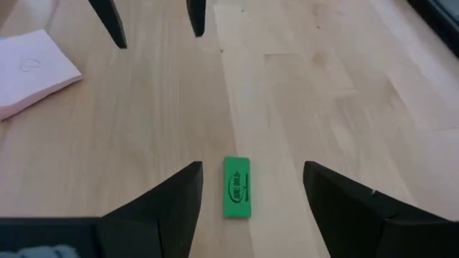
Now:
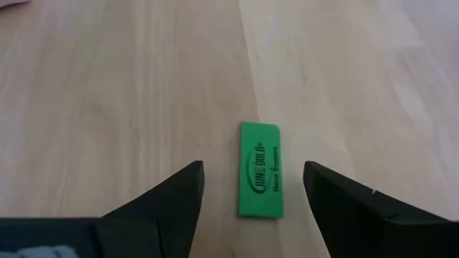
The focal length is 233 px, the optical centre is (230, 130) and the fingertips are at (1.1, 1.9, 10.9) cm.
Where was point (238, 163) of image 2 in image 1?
[223, 184]
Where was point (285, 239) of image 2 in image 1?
[253, 231]
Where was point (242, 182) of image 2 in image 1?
[226, 196]
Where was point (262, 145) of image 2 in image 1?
[238, 172]
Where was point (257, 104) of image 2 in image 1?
[235, 143]
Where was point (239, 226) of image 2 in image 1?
[225, 224]
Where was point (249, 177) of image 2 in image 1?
[230, 193]
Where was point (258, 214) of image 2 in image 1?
[236, 215]
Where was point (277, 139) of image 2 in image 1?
[248, 168]
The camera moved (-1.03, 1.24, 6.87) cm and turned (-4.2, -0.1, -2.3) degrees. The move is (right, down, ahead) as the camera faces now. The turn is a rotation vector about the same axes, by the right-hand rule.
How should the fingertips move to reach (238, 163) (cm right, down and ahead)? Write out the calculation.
Match in image 1: (223, 184)
Lens distortion: small
With the camera's turn undone = (223, 184) rotated by (4.2, 0.1, 2.3) degrees = (222, 166)
Parallax in x = 222 - 238 = -16 px
Pixels from centre = 222 - 230 = -8 px
Depth = (focal length * move right - pixels from centre * move ahead) / parallax = (233 * (-1.03) - (-8) * 6.87) / (-16) = (-239.99 - (-54.96)) / (-16) = -185.03 / (-16) = 11.6 cm
Right of the camera = (x - centre x) * depth / focal length = (238 - 230) * 11.6 / 233 = 0.4 cm
Down from the camera = (y - centre y) * depth / focal length = (163 - 130) * 11.6 / 233 = 1.6 cm
Offset = (right, down, depth) - fingertips = (0.4, 1.6, 11.6) - (1.1, 1.9, 10.9) = (-0.7, -0.3, 0.7) cm
Would the fingertips close on that exact spot? maybe
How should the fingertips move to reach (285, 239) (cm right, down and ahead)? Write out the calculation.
Match in image 1: (253, 231)
Lens distortion: small
With the camera's turn undone = (253, 231) rotated by (4.2, 0.1, 2.3) degrees = (249, 212)
Parallax in x = 249 - 285 = -36 px
Pixels from centre = 249 - 230 = 19 px
Depth = (focal length * move right - pixels from centre * move ahead) / parallax = (233 * (-1.03) - 19 * 6.87) / (-36) = (-239.99 - 130.53) / (-36) = -370.52 / (-36) = 10.3 cm
Right of the camera = (x - centre x) * depth / focal length = (285 - 230) * 10.3 / 233 = 2.4 cm
Down from the camera = (y - centre y) * depth / focal length = (239 - 130) * 10.3 / 233 = 4.8 cm
Offset = (right, down, depth) - fingertips = (2.4, 4.8, 10.3) - (1.1, 1.9, 10.9) = (1.3, 2.9, -0.6) cm
Would the fingertips close on that exact spot? no
